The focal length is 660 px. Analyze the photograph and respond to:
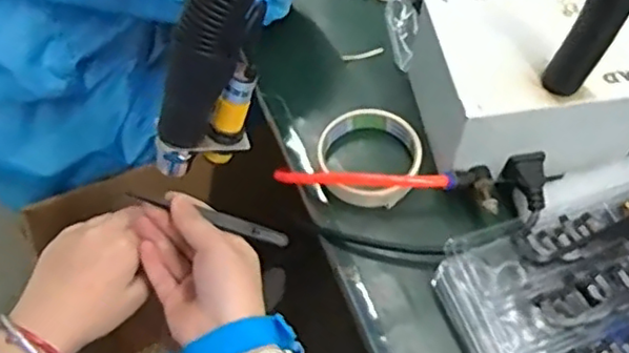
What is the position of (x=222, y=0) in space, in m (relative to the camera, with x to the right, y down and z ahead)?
(-0.043, -0.082, 0.307)

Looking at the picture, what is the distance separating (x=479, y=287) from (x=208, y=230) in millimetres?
194

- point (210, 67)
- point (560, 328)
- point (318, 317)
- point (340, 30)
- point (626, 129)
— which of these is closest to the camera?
point (210, 67)

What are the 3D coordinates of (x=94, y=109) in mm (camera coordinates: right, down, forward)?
(-238, -72, 714)

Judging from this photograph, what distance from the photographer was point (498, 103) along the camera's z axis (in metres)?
0.47

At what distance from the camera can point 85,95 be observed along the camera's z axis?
0.70 m

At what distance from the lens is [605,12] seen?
0.41m

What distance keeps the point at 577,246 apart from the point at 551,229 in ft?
0.07

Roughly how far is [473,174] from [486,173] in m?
0.01

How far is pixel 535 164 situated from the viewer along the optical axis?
0.52 m

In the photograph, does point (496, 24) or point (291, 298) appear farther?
point (291, 298)

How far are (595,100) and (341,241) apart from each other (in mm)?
212

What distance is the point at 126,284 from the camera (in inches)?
17.72

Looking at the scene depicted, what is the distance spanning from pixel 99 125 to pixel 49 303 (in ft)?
1.08

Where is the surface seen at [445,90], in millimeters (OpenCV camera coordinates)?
(101, -66, 506)

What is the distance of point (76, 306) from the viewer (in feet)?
1.41

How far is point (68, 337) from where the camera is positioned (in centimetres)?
42.8

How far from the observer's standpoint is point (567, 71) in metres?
0.45

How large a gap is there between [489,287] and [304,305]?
56.2 cm

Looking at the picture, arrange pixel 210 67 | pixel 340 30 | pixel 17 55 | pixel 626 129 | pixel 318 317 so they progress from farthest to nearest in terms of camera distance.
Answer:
pixel 318 317 > pixel 340 30 > pixel 17 55 > pixel 626 129 > pixel 210 67

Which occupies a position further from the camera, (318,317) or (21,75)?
(318,317)

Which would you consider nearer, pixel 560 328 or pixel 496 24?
pixel 560 328

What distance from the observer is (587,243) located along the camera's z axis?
476 mm
